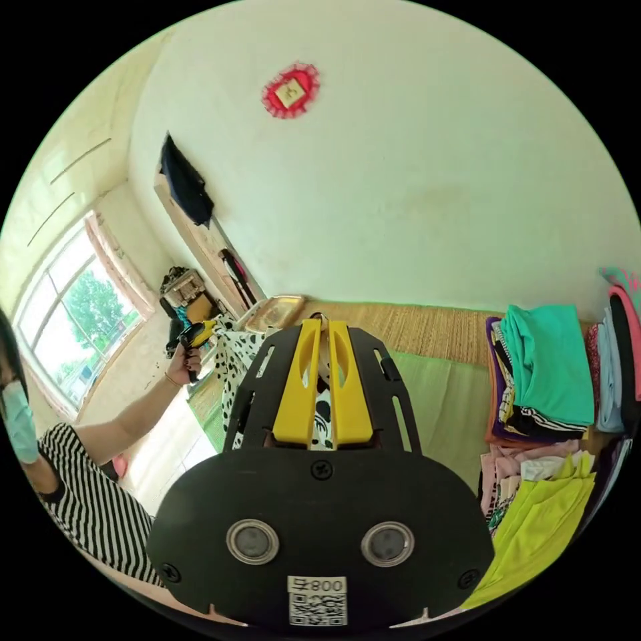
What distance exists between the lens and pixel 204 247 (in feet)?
6.716

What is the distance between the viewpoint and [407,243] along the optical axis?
755mm

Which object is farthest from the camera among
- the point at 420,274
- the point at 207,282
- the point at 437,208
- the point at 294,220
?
the point at 207,282

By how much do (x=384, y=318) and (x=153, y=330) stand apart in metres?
4.026

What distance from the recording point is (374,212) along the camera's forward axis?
0.734 m

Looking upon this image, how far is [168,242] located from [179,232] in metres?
0.833

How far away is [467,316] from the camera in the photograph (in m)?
0.761

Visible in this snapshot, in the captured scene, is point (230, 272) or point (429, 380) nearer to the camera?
point (429, 380)

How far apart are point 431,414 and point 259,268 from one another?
1.594 m

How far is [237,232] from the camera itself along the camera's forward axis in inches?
52.84

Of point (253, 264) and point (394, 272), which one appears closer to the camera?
point (394, 272)

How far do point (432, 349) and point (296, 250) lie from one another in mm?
984

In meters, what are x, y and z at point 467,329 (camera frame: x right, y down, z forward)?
(0.679, 0.025, 0.720)

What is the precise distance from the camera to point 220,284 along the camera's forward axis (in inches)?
99.55

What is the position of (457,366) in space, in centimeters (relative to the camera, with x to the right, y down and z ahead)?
(55.0, 17.1, 63.4)

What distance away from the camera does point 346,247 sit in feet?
3.143

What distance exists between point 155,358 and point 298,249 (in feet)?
12.422

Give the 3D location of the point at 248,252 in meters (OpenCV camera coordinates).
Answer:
(-0.628, -0.614, 1.474)

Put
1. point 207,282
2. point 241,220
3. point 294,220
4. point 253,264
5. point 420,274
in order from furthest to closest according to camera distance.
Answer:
1. point 207,282
2. point 253,264
3. point 241,220
4. point 294,220
5. point 420,274

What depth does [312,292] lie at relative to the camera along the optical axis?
4.681ft

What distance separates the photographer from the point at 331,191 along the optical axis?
75.8 centimetres

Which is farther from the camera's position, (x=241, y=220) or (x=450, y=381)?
(x=241, y=220)

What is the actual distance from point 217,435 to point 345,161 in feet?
4.942
